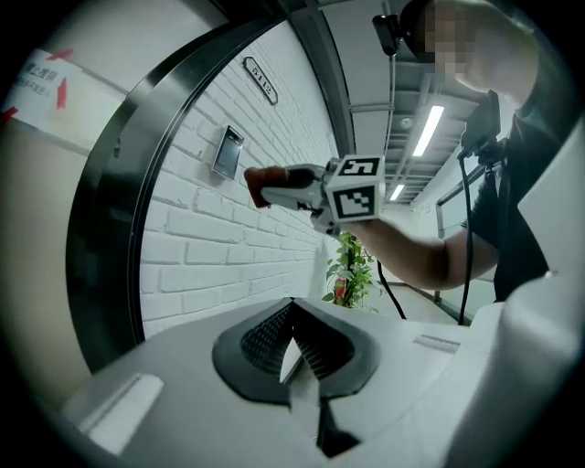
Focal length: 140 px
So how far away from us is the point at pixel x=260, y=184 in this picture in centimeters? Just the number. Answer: 22.5
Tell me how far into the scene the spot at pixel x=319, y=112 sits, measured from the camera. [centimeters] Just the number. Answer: 129.5
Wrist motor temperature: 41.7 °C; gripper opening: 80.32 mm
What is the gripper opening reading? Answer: 80.32 mm
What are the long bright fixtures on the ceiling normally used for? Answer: They are used to light up the room.
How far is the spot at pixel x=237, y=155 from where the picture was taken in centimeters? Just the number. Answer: 36.4
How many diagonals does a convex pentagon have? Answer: A convex pentagon has five diagonals.
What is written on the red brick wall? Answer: The brick wall is white, not red, and the writing on its small sign is too unclear to read.
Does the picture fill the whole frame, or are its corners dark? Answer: The corners are dark.
